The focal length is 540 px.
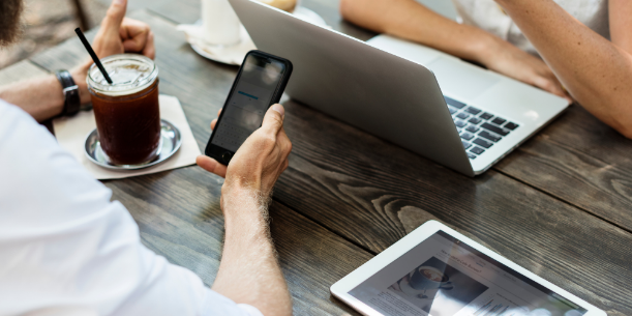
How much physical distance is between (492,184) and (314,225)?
304mm

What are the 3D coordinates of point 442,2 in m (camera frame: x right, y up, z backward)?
(0.79, 0.97, -3.44)

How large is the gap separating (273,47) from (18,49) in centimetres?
242

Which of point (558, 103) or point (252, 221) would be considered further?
point (558, 103)

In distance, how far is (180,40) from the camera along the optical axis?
1.31 meters

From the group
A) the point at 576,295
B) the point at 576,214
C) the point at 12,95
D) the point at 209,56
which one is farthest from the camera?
the point at 209,56

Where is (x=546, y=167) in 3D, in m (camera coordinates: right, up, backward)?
(0.39, -0.02, -0.93)

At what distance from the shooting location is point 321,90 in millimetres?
1007

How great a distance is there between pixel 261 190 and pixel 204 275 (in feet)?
0.50

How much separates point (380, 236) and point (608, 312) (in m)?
0.30

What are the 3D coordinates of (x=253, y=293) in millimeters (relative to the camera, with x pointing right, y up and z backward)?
(-73, -159, -633)

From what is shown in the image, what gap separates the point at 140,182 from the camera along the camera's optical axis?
89 centimetres

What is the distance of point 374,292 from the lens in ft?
2.26

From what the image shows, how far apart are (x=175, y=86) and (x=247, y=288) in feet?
2.05

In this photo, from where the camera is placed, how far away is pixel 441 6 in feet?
11.1

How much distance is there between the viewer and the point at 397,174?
3.01 feet

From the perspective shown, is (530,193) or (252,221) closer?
(252,221)

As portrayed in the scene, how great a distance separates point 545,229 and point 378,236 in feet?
0.81

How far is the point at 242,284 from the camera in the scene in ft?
2.13

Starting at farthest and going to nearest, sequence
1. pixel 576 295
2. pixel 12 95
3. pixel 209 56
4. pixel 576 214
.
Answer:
pixel 209 56 → pixel 12 95 → pixel 576 214 → pixel 576 295

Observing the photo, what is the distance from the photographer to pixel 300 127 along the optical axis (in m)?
1.04

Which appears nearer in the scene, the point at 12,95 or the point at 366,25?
the point at 12,95

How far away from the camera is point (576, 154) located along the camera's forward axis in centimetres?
96
